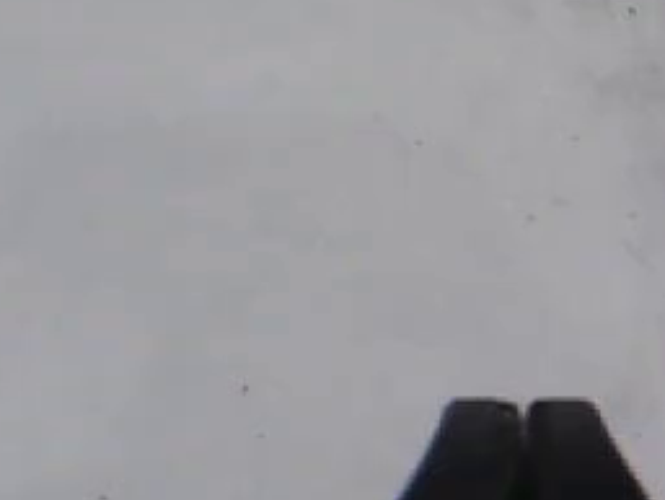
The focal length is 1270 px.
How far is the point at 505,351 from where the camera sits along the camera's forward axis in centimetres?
22.6

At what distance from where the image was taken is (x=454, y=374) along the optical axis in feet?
0.731

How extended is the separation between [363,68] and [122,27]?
0.047m

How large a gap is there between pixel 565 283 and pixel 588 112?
1.69 inches

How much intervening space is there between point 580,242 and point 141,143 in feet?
0.276

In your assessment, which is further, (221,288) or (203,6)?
(203,6)

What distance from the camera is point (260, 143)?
244 mm

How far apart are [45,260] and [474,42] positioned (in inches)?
3.85

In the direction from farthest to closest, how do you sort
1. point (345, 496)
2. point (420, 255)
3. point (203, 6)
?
1. point (203, 6)
2. point (420, 255)
3. point (345, 496)

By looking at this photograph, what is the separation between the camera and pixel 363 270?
0.760ft

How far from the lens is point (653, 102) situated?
263 millimetres

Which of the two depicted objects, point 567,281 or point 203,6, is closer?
point 567,281

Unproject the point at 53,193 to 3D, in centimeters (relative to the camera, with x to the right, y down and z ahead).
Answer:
(-4.8, -1.0, 23.3)

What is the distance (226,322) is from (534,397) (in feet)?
0.178

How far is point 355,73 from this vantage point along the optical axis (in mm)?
257

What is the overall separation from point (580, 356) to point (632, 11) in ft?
0.295

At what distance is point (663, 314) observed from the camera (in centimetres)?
23.4

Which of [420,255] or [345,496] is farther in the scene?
[420,255]

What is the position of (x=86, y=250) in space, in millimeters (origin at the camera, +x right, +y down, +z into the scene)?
(-42, 0, 228)

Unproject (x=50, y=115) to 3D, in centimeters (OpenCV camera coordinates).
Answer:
(-5.1, -2.5, 24.2)

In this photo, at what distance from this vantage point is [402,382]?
22.1cm

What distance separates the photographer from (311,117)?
0.249m

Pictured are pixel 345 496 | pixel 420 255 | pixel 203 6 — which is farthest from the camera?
pixel 203 6
